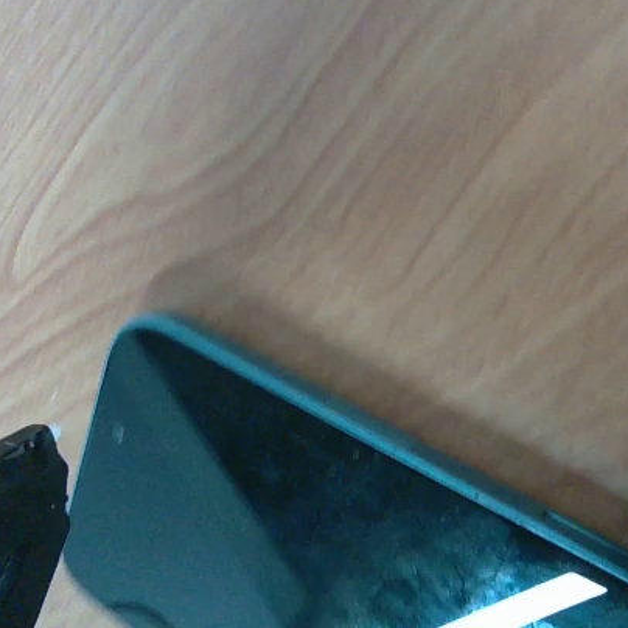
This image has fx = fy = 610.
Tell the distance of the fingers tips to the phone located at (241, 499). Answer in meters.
Approximately 0.034 meters.
